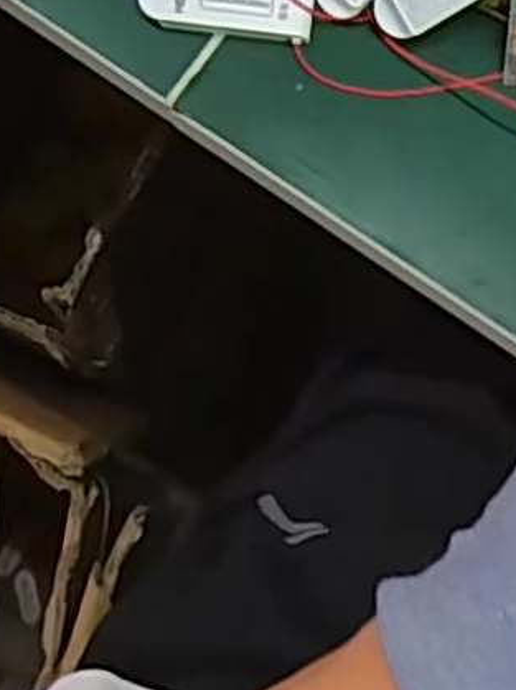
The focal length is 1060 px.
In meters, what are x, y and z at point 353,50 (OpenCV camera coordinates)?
(0.032, -0.098, 0.345)

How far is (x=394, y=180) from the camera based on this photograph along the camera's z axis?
344 millimetres

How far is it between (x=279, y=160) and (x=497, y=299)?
83mm

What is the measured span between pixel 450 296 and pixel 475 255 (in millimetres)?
16

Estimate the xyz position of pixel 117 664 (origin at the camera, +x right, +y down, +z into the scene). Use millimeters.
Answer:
(-55, 124, 431)

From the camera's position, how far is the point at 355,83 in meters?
0.344

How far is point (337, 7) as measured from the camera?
34.1 centimetres

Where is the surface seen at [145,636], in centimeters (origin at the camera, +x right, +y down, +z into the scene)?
(-4.5, 11.7, 44.5)

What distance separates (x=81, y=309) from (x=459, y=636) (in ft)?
1.212

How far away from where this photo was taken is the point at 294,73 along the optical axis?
1.131 ft

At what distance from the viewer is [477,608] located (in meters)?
0.207

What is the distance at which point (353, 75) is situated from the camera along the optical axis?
34.4 centimetres

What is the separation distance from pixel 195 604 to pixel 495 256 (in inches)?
7.88

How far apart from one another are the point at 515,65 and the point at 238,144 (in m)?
0.094

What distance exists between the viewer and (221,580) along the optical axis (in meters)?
0.445

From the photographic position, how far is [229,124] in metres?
0.342

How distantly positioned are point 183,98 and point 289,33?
4.1cm

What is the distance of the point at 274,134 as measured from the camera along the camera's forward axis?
0.343 meters
